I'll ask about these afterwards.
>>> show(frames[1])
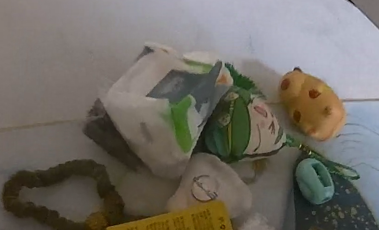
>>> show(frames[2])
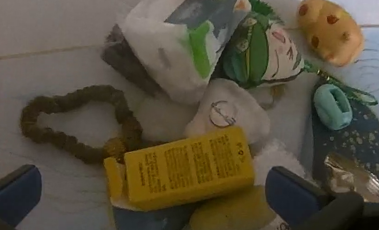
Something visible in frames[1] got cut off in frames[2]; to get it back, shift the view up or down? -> Up
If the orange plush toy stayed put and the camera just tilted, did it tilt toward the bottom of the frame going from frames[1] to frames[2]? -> Yes
